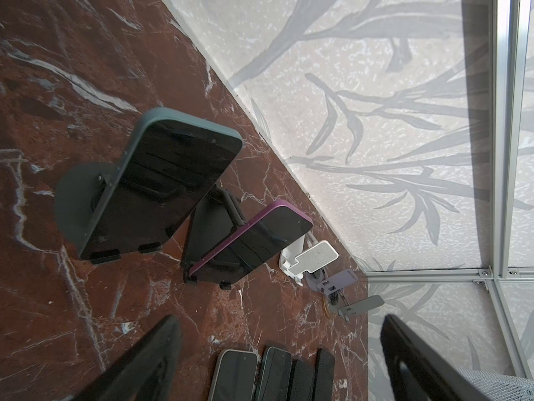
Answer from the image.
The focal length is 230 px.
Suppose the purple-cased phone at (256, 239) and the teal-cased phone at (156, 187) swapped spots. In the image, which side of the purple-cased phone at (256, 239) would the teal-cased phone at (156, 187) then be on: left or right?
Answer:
right
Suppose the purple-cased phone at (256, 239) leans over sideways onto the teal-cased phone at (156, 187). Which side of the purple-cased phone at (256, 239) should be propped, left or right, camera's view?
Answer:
left
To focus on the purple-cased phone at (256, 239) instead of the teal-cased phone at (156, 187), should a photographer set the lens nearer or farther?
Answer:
farther
